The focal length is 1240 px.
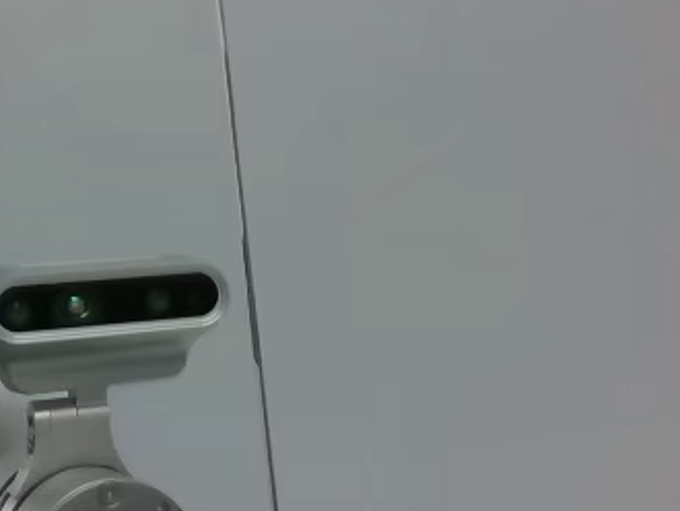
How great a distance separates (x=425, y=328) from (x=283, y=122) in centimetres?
18.0

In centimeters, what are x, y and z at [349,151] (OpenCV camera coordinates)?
(0.7, -7.4, 88.9)

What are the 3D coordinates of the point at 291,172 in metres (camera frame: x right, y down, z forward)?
(-0.034, -0.059, 0.882)

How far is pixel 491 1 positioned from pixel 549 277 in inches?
8.01

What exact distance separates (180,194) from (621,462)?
37.5cm

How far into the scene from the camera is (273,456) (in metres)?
0.886

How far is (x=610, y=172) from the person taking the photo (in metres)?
0.928

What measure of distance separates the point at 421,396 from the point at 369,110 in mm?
209

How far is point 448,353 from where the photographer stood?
90.9 centimetres

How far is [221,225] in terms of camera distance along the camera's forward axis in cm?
87.1

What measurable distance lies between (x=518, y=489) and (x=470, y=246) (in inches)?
7.04

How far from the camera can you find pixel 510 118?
0.912 m

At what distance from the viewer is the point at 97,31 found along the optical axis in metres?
0.854

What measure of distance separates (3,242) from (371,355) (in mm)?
272

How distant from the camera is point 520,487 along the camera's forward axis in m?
0.923

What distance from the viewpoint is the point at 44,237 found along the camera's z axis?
0.847m

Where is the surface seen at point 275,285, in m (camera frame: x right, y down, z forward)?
(-0.046, 0.021, 0.882)

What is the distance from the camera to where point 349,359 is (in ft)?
2.937
